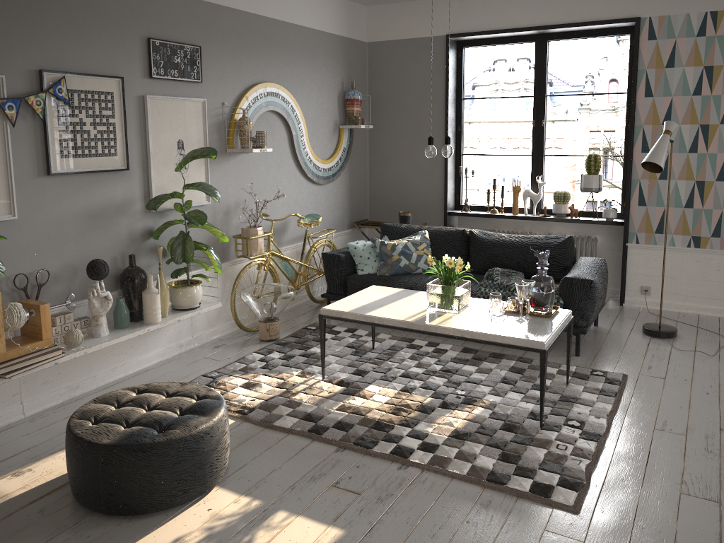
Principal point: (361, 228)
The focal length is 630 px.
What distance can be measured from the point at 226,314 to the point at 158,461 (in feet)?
8.37

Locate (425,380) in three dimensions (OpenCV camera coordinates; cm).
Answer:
(42, 99, 411)

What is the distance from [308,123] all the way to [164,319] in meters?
2.56

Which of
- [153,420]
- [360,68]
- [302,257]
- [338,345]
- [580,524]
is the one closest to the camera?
[580,524]

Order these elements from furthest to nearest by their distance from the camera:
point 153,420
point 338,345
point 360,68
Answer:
point 360,68 > point 338,345 > point 153,420

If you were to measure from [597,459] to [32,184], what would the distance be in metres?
3.41

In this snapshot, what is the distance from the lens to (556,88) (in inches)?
1403

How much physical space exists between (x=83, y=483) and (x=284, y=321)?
9.44 feet

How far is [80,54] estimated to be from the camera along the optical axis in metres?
3.83

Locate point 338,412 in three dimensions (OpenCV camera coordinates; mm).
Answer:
(-138, 1068, 3635)

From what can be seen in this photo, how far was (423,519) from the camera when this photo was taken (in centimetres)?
265

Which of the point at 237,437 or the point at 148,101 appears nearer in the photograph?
the point at 237,437

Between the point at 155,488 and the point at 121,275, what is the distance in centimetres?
180

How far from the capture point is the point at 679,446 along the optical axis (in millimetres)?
3251

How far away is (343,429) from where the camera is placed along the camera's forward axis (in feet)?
11.2

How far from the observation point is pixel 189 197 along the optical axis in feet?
15.4

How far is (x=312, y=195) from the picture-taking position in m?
6.15

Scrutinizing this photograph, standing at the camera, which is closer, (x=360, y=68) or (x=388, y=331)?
(x=388, y=331)

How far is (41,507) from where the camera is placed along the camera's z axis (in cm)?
277

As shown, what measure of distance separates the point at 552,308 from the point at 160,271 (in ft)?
8.48

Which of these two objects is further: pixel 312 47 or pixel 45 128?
pixel 312 47

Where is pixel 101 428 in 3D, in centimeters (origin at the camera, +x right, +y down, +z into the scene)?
(-115, 88, 276)

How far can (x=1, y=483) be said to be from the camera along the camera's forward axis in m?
2.96
